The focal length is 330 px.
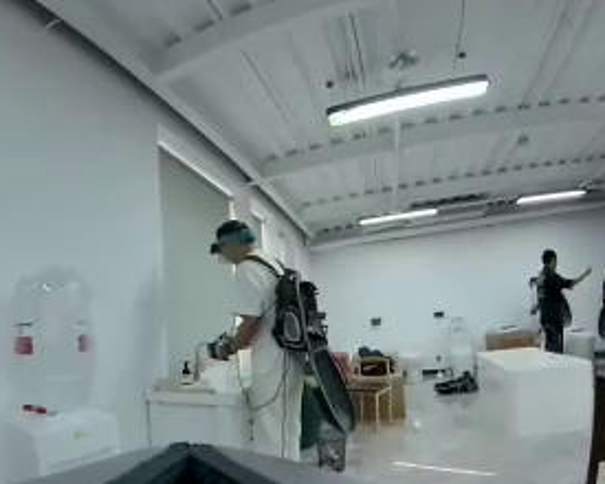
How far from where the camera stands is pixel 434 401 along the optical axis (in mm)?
4077

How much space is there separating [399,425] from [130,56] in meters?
3.943

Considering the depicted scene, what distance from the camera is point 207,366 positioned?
6.962 feet

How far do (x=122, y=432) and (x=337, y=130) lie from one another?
10.735 ft

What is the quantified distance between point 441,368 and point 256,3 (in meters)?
5.157

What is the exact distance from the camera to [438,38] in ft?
7.667

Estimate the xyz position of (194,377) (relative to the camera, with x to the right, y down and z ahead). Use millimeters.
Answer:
(-653, 865, 1926)

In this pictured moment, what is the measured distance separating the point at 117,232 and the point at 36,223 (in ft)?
1.706

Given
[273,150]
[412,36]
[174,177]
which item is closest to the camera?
[412,36]

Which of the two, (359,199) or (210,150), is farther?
(359,199)

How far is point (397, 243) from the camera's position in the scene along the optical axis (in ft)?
17.880

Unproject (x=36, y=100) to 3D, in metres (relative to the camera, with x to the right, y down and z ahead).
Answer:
(-1.191, -0.730, 1.194)

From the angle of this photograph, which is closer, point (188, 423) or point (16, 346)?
point (16, 346)

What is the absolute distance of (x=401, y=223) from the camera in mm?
5442

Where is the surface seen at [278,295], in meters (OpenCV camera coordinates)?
(-0.107, 0.250, 1.556)

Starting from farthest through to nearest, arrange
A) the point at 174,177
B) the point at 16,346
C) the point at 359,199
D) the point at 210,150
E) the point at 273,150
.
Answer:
the point at 359,199 > the point at 273,150 > the point at 210,150 > the point at 174,177 > the point at 16,346

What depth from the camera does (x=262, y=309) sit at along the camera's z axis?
1.528 meters

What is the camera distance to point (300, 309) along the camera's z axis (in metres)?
1.533

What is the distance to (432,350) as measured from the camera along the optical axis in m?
5.080

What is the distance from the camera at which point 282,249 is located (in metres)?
4.725

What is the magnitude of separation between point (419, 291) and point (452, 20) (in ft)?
12.727

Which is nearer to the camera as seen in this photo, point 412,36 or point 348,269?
point 412,36

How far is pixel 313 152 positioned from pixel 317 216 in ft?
4.716
